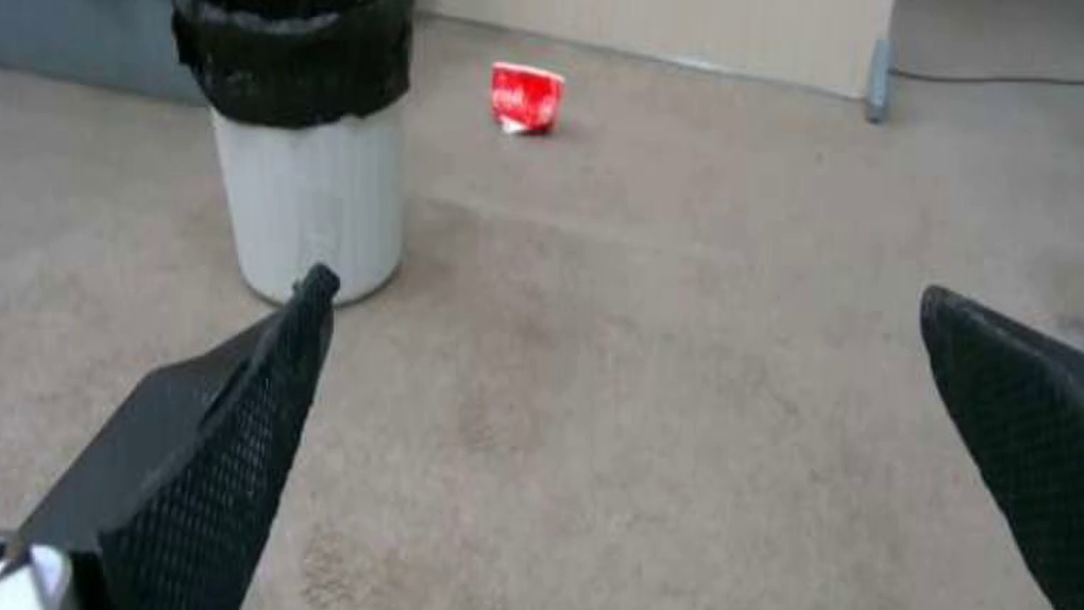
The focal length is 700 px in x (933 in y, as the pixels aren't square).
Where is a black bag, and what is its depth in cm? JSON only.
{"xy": [292, 44], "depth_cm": 66.4}
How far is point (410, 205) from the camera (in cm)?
102.6
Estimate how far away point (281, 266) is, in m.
0.779
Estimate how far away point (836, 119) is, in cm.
151.6
